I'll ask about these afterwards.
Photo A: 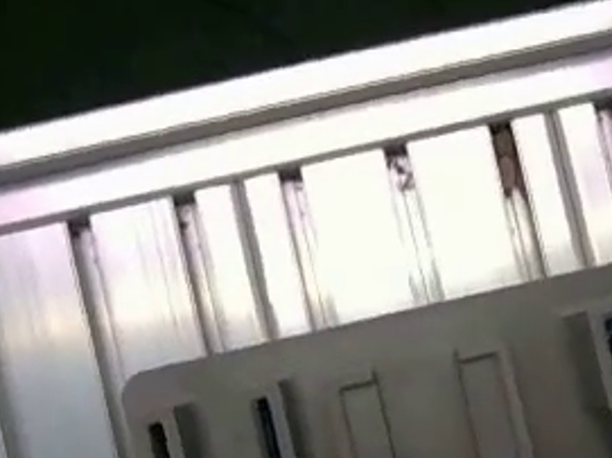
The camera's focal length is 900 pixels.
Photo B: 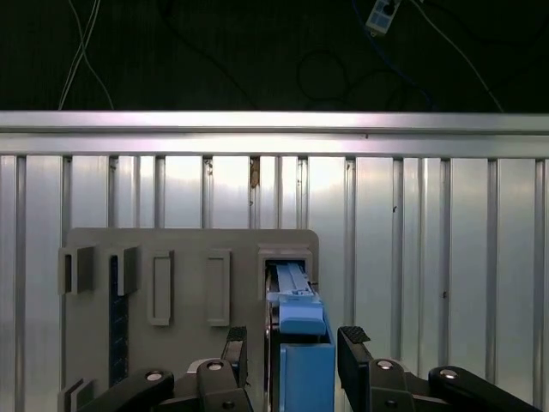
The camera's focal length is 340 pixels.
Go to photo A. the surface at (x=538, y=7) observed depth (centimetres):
119
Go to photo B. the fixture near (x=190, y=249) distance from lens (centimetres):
28
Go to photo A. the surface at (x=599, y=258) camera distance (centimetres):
32
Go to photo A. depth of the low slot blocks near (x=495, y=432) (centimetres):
30
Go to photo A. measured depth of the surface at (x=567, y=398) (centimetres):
30
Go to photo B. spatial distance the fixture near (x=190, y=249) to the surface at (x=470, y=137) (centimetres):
25
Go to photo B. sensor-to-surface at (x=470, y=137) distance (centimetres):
28
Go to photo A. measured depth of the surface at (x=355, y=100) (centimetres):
35
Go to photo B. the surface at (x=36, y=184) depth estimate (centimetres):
29
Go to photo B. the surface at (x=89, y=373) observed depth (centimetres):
28
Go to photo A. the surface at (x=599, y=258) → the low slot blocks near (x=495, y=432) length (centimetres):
8
